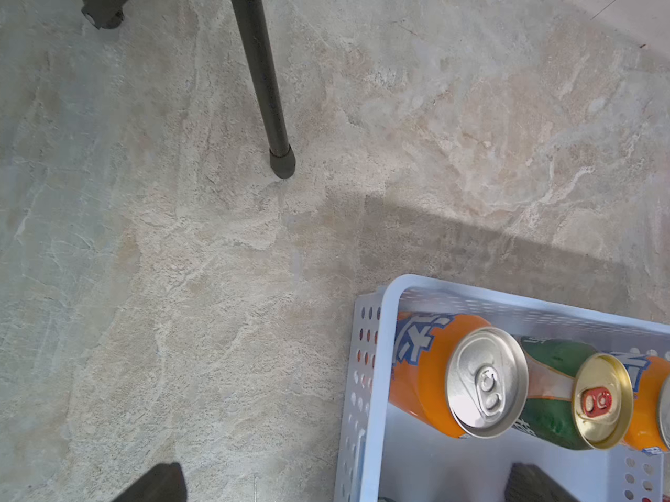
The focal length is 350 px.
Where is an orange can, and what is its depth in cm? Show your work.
Pixel: (461, 371)
Opposite edges: (393, 369), (527, 382)
Size in pixels = √((527 - 393)² + (382 - 369)²) = 135 px
True size ≈ 7.3 cm
Depth = focal length × true size / size in pixels = 350 × 7.3 / 135 = 18.9 cm
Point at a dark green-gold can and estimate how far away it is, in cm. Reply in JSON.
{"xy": [579, 402], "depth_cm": 20.7}
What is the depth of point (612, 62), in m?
0.41
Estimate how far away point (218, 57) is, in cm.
25.3
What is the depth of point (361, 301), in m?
0.27
